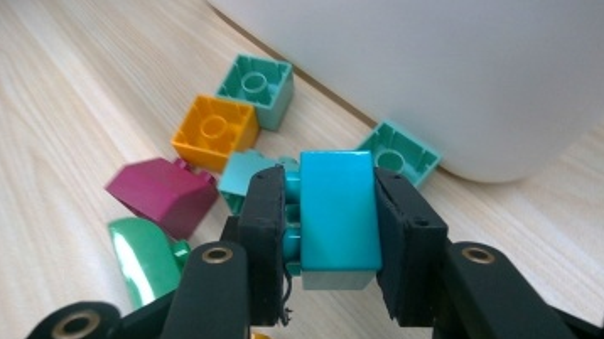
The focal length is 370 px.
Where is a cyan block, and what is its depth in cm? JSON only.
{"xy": [339, 211], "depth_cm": 9.4}
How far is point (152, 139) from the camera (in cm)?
20.5
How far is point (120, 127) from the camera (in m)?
0.21
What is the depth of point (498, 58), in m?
0.11
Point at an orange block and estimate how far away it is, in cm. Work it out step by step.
Location: (215, 129)
Edge pixels: (199, 166), (235, 101)
Size in pixels = √((235 − 199)² + (166 − 101)²) = 74 px
Real size ≈ 3.7 cm
Distance from the camera = focal length × real size ÷ size in pixels = 370 × 3.7 ÷ 74 = 18.5 cm
